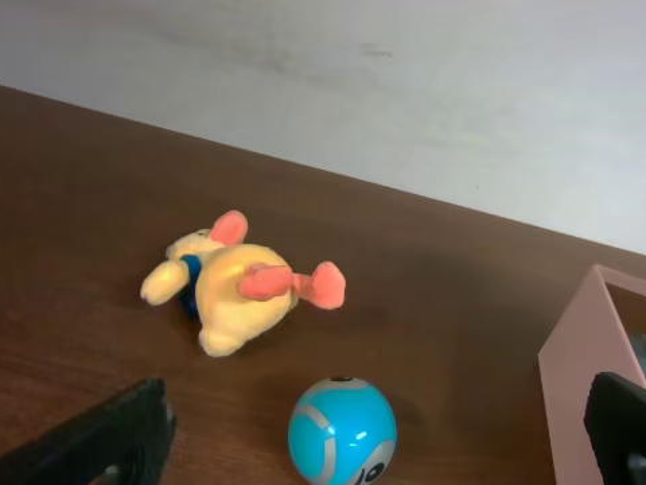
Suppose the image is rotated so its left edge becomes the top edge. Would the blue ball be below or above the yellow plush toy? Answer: Below
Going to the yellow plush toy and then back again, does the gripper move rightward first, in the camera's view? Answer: No
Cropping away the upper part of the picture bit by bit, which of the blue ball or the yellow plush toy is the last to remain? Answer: The blue ball
